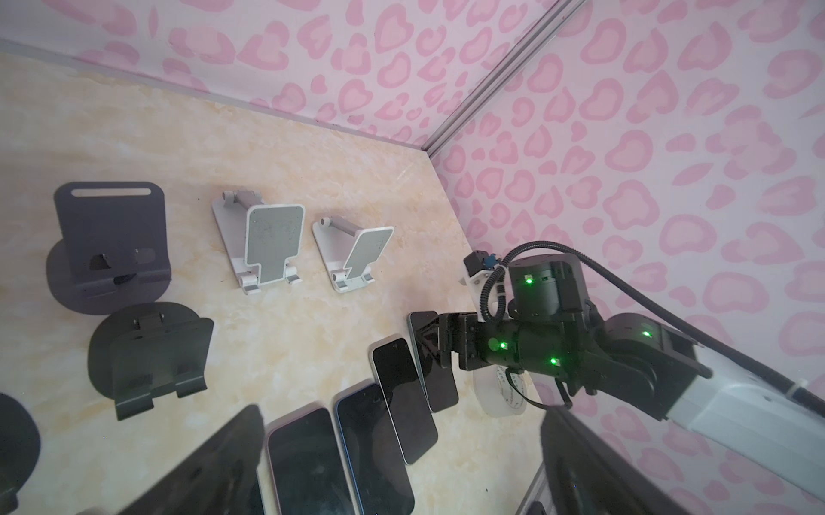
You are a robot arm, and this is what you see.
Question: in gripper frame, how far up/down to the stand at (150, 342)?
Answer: Down: 5 cm

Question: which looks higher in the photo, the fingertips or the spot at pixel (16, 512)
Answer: The fingertips

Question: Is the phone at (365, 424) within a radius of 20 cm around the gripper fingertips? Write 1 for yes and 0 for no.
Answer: 0

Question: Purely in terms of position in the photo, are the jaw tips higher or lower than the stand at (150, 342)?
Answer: Lower

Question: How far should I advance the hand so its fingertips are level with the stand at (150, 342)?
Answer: Roughly 9 cm

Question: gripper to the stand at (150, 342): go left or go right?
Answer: Left

